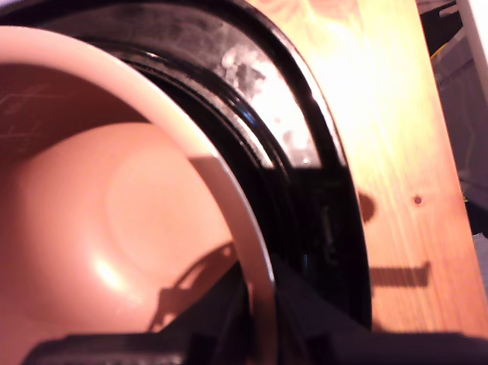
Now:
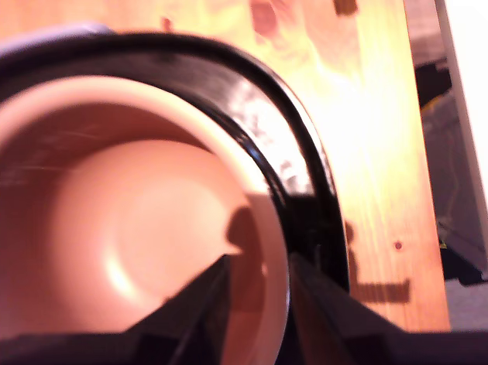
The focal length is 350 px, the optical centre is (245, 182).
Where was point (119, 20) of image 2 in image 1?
out of view
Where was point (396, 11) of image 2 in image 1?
out of view
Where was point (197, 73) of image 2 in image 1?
[169, 23]
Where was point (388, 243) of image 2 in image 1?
[406, 198]
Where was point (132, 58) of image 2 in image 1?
[94, 15]
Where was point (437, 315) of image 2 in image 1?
[467, 270]
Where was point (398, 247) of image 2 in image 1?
[418, 201]
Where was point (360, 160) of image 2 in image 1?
[368, 113]
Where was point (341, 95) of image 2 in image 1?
[340, 45]
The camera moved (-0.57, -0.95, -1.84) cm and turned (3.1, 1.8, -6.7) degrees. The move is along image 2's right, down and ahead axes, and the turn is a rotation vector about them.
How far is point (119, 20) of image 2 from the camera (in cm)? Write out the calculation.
Match in image 1: out of view, so can't triangulate
Estimated depth ≈ 32.8 cm
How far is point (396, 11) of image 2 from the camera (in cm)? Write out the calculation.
Match in image 1: out of view, so can't triangulate
Estimated depth ≈ 30.6 cm
